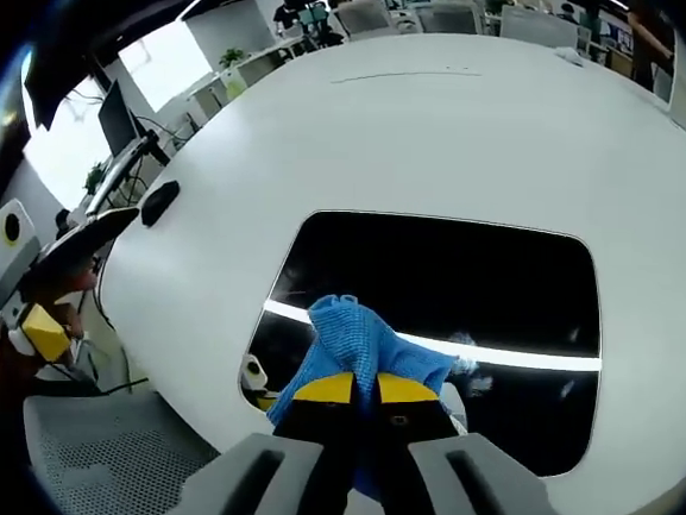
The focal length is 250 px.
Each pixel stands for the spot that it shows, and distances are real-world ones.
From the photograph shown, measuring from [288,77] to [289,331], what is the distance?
794 mm

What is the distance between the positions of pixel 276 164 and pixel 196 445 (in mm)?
316

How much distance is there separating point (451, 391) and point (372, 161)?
0.702ft

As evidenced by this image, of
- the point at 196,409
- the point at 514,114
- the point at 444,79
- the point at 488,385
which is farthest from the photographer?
the point at 444,79

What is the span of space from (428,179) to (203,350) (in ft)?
0.799

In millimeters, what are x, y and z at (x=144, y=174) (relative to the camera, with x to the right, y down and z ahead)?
(-2520, -1069, 2304)

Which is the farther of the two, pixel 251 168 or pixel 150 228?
pixel 150 228

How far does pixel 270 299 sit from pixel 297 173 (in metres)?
0.153

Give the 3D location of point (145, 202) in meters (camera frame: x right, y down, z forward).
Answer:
(-0.376, -0.106, 0.359)

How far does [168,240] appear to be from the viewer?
0.301 m

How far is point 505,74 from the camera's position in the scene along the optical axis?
309 millimetres

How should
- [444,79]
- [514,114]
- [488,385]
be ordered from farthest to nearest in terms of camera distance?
1. [444,79]
2. [514,114]
3. [488,385]

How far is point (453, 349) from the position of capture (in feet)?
0.401

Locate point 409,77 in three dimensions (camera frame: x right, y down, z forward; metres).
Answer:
(0.119, -0.331, 0.362)

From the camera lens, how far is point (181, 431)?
14.3cm

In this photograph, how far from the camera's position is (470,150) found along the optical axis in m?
0.209

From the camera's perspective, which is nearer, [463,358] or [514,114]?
[463,358]

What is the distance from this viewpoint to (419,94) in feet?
1.013

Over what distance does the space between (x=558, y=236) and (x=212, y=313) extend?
28.7 cm

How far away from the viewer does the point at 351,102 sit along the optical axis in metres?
0.346

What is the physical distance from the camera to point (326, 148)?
28.1 cm

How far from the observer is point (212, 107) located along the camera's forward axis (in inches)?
128.92
